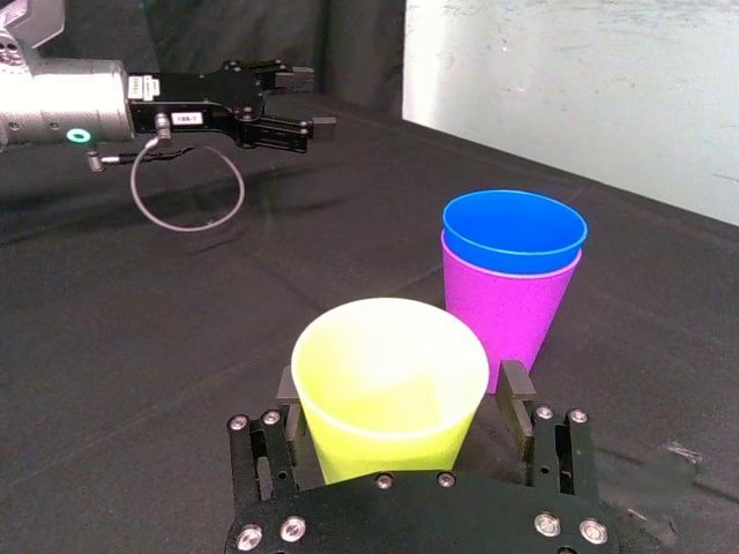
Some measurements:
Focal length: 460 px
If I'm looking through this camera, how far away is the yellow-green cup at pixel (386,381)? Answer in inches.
It's 7.2 inches away.
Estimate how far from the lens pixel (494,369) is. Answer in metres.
The camera is 0.225 metres from pixel (494,369).
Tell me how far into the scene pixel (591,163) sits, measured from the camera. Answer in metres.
It's about 0.749 metres away.
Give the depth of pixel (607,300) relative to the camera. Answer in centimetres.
I'd estimate 30.7 centimetres.
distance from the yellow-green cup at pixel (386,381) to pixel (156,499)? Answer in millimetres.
I'd say 113 millimetres.
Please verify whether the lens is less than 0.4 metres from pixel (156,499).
Yes
